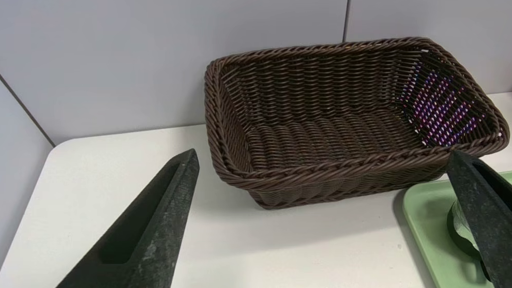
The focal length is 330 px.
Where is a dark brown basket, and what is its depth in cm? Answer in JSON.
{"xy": [347, 170], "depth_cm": 29.5}
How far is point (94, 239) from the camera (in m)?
0.360
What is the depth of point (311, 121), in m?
0.468
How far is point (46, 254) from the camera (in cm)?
34.8
